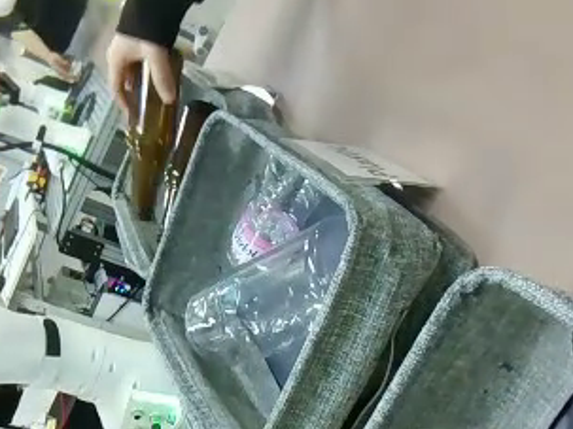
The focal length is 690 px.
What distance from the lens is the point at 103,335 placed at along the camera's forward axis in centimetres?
98.6

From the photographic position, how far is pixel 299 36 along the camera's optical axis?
81.7 centimetres

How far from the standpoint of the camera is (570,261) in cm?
38.2

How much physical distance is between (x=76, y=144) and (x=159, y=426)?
158.4cm

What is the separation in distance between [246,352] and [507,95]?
0.327 m

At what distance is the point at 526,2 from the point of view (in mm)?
489

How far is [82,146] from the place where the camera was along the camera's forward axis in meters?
2.339

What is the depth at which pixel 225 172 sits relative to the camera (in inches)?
25.78

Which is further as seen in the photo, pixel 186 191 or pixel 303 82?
pixel 303 82

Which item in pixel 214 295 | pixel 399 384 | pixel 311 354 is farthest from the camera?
pixel 214 295

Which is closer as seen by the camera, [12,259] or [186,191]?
[186,191]

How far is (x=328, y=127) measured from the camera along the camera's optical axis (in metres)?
0.683

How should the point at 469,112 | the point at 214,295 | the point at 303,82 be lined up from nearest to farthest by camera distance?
the point at 469,112 < the point at 214,295 < the point at 303,82

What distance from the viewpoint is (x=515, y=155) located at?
0.450m

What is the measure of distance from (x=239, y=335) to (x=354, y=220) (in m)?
0.280

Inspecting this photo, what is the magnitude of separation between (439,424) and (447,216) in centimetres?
17.3

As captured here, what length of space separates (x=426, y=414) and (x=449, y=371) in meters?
0.027

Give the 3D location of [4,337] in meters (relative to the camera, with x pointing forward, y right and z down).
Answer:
(0.885, -0.389, 0.167)

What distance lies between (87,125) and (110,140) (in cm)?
16.9

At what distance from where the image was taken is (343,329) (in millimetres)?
414

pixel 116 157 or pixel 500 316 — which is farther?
pixel 116 157

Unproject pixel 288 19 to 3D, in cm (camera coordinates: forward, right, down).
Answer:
(86.5, 0.6, -25.1)

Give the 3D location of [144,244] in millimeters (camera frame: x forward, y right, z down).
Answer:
(838, -175, 36)
